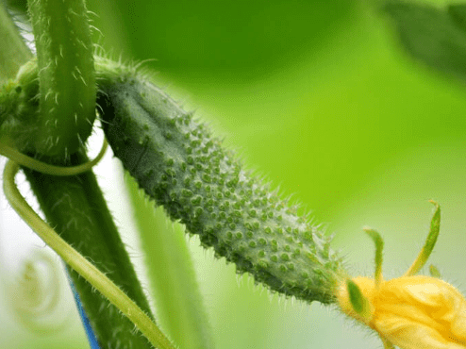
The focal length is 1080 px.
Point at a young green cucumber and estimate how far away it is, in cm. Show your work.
Position in the image: (214, 191)
Opposite edges: (99, 88), (333, 299)
Apparent span = sqrt((333 - 99)**2 + (299 - 88)**2) = 315 px
True span ~ 4.7 cm
Depth = focal length * true span / apparent span = 1080 * 4.7 / 315 = 16.1 cm
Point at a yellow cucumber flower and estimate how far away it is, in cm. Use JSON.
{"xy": [424, 323], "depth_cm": 15.1}
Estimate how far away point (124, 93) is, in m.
0.167
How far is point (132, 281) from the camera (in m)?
0.174
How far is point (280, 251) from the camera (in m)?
0.158
